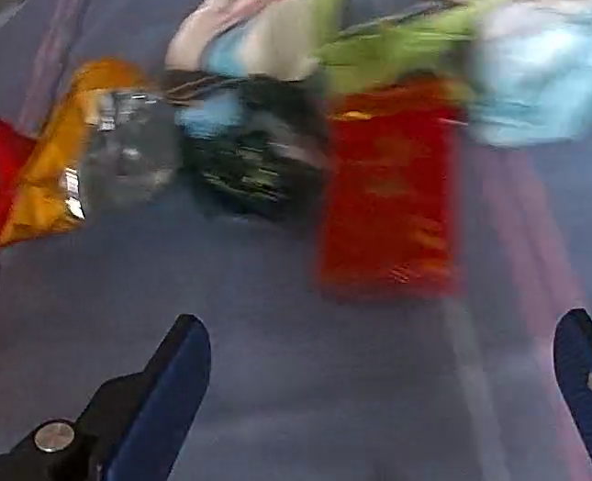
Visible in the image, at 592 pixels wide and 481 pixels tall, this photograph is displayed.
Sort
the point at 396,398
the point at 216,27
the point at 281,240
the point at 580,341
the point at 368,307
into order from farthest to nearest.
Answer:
the point at 216,27 > the point at 281,240 > the point at 368,307 > the point at 396,398 > the point at 580,341

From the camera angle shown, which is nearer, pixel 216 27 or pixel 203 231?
pixel 203 231

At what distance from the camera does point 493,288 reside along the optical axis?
21.7 centimetres

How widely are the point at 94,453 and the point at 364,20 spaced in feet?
1.032

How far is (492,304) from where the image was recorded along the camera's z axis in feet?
0.702

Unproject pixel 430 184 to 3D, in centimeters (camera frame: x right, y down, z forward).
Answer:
(5.6, -2.3, 22.9)

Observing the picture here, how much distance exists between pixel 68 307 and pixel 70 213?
0.081 metres

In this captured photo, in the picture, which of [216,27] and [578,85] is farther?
[216,27]

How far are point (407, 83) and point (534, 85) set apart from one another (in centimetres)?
6.0

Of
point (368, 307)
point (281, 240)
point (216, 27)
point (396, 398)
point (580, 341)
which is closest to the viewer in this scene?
point (580, 341)

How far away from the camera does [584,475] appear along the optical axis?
0.551ft

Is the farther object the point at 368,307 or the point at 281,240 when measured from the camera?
the point at 281,240

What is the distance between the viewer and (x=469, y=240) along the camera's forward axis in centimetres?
23.2

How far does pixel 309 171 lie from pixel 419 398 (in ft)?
0.343

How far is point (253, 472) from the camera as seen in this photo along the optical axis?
0.713 feet

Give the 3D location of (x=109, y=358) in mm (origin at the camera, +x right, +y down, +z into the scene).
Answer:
(-96, 61, 274)

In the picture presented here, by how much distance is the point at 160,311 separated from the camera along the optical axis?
10.90 inches

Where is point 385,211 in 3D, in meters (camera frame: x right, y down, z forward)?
(0.037, -0.012, 0.231)

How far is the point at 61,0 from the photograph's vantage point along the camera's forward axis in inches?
20.56

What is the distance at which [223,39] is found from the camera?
0.316 m

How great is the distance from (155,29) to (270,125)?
24.0cm

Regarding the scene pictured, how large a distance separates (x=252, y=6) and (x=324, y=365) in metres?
0.211

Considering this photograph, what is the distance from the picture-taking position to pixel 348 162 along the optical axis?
248mm
